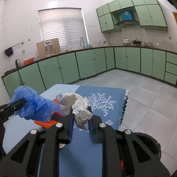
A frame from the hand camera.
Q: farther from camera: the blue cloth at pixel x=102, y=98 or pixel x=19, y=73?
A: Pixel x=19, y=73 is more distant.
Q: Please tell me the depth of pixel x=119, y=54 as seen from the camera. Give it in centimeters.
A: It's about 227.8cm away.
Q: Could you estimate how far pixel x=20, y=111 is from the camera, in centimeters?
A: Roughly 12.3cm from the viewpoint.
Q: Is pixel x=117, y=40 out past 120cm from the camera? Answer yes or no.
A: yes
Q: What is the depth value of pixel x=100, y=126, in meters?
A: That's 0.075m.
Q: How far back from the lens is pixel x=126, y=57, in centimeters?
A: The depth is 213.4cm.
